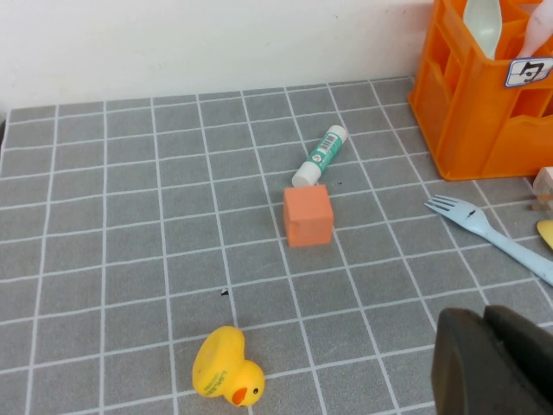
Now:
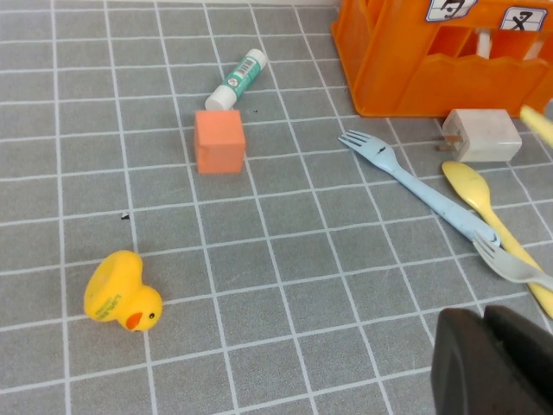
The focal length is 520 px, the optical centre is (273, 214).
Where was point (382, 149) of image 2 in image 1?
[472, 212]
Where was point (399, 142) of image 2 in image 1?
[489, 203]
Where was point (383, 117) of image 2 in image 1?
[469, 179]
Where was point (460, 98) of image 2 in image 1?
[547, 156]
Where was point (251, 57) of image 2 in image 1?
[333, 133]
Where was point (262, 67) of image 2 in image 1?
[343, 141]
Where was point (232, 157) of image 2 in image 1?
[321, 230]
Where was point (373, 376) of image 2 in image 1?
out of view
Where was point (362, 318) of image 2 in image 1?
hidden
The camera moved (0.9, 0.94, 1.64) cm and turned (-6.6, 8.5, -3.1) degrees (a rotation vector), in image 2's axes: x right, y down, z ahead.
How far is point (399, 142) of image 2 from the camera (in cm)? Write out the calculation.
Match in image 1: (489, 203)
Lens distortion: small
Without the rotation = (489, 203) rotated by (6.6, -8.5, 3.1) degrees = (406, 154)
Shift in y = 154 − 142 = 12 px
Pixels from centre = 154 − 214 = -60 px
Depth = (focal length × move down − pixels from centre × move ahead) ÷ shift = (520 × 0.94 − (-60) × 1.64) ÷ 12 = (488.8 − (-98.4)) ÷ 12 = 587.2 ÷ 12 = 48.9 cm
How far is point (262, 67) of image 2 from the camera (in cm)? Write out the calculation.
Match in image 1: (343, 141)
Lens distortion: small
Without the rotation = (343, 141) rotated by (6.6, -8.5, 3.1) degrees = (272, 81)
Shift in y = 81 − 67 = 14 px
Pixels from centre = 81 − 214 = -133 px
Depth = (focal length × move down − pixels from centre × move ahead) ÷ shift = (520 × 0.94 − (-133) × 1.64) ÷ 14 = (488.8 − (-218.12)) ÷ 14 = 706.92 ÷ 14 = 50.5 cm
